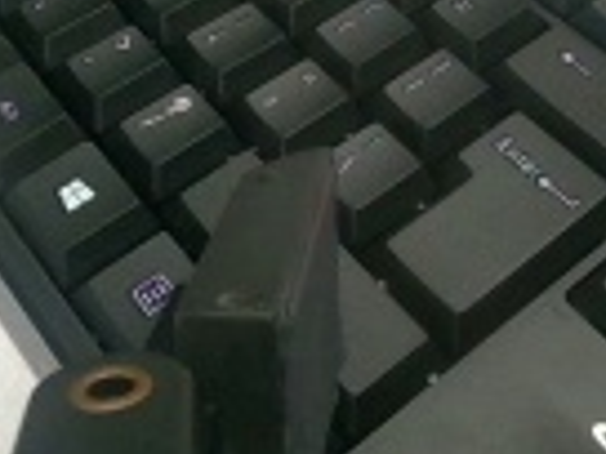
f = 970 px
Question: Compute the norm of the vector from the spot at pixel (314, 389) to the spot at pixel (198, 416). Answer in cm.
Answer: Around 1.5 centimeters.

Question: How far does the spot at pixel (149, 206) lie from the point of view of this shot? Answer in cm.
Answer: Around 16.2 centimeters.

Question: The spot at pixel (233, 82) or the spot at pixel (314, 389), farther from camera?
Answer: The spot at pixel (233, 82).

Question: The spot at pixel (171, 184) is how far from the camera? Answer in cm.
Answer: Around 16.0 centimeters.

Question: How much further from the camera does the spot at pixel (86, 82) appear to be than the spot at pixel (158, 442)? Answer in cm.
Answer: Around 10.5 centimeters.

